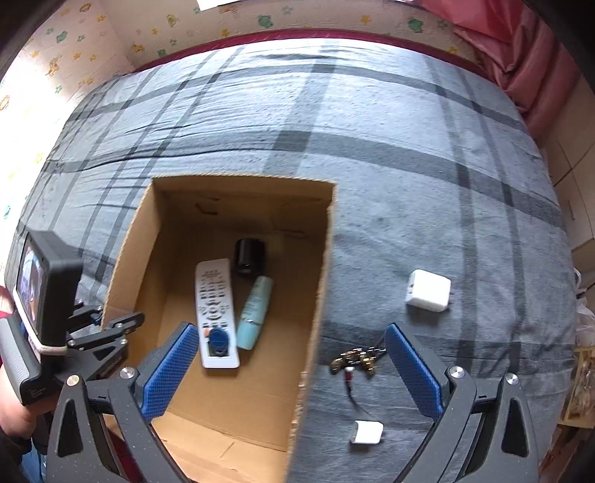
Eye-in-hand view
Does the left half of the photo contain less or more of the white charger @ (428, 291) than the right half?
less

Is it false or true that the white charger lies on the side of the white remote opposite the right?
false

